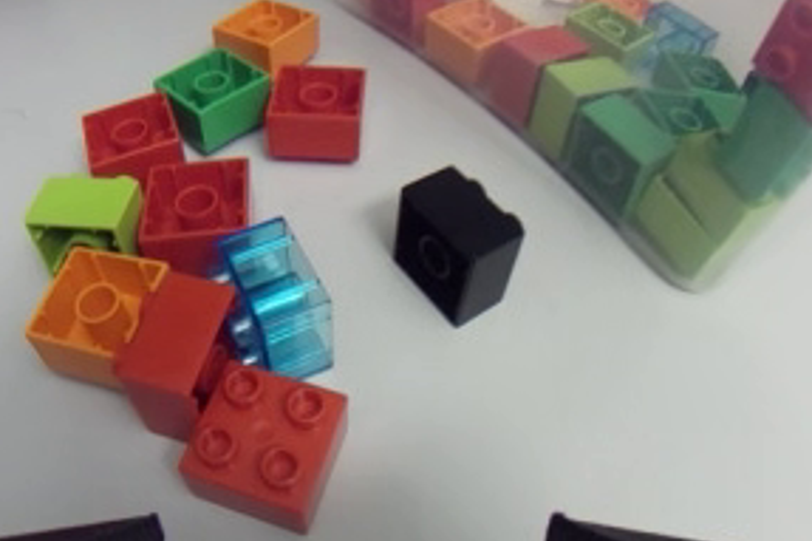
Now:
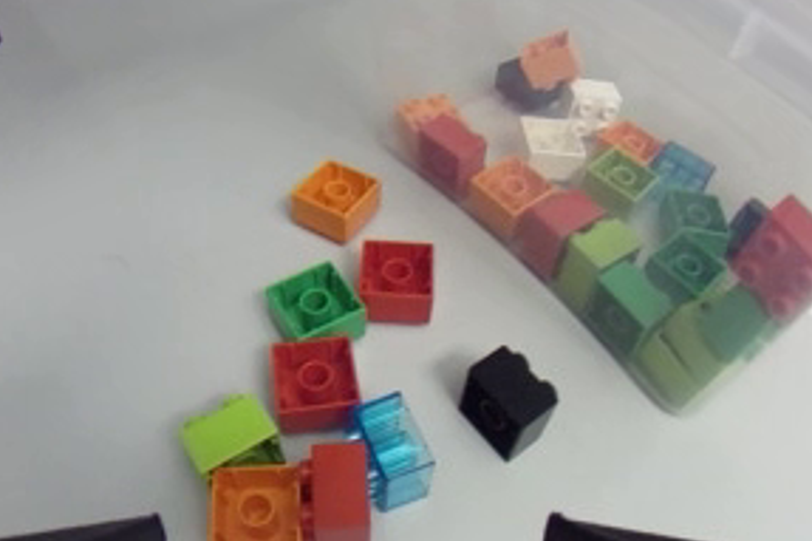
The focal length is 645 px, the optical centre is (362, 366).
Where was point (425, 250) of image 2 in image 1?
[356, 75]
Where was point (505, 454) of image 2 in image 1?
[451, 315]
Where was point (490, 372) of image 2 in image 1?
[431, 195]
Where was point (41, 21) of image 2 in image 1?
out of view
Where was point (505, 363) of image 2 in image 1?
[452, 187]
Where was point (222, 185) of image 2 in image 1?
[145, 39]
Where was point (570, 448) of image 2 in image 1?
[544, 316]
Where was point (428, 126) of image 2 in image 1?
out of view
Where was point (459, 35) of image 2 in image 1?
out of view
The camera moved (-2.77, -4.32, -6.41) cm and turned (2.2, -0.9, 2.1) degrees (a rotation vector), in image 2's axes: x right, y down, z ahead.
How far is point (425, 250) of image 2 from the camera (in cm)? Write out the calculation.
Same point in image 1: (356, 75)
Lens distortion: too large to triangulate
Depth ≈ 28.5 cm
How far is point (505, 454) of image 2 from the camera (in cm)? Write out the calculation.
Same point in image 1: (451, 315)
Lens distortion: small
Corrected for the turn = (451, 315) rotated by (-2.2, 0.9, -2.1) degrees = (460, 336)
Disparity in y = 336 − 454 = -118 px
Pixels from centre = 336 − 366 = -30 px
Depth = (focal length × move down − pixels from centre × move ahead) / disparity = (645 × (-4.32) − (-30) × (-6.41)) / (-118) = (-2786.4 − 192.3) / (-118) = -2978.7 / (-118) = 25.2 cm
